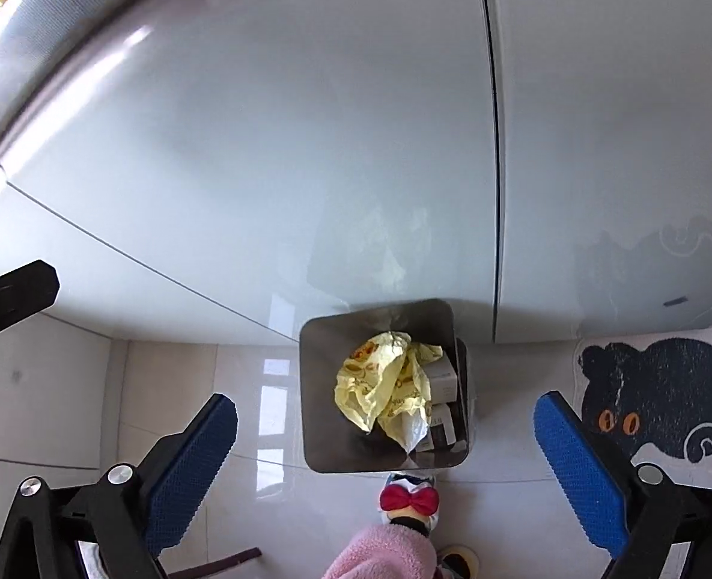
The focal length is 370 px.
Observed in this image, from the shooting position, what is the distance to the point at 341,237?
301 millimetres

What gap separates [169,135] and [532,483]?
791 mm

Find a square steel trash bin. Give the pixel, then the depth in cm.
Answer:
(323, 382), 47.7 cm

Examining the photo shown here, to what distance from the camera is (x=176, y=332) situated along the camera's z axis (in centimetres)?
79.6

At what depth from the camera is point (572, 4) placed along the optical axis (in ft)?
0.297

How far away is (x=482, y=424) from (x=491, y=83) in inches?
27.08

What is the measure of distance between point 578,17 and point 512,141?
8.5 centimetres

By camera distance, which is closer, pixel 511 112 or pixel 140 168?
pixel 511 112

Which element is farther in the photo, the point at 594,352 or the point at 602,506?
the point at 594,352

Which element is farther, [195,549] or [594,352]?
[195,549]

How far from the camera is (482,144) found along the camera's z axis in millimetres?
182

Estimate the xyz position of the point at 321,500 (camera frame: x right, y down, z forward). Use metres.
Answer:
(-0.085, 0.481, 0.746)

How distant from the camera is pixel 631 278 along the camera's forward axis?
0.337 m

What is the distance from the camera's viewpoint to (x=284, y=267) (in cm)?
37.1

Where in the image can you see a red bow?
(410, 499)

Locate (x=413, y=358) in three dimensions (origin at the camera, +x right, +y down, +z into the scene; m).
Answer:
(0.073, 0.088, 0.464)

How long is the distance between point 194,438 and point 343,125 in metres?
0.159

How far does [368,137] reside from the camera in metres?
0.186

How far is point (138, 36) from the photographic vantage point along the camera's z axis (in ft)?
0.366
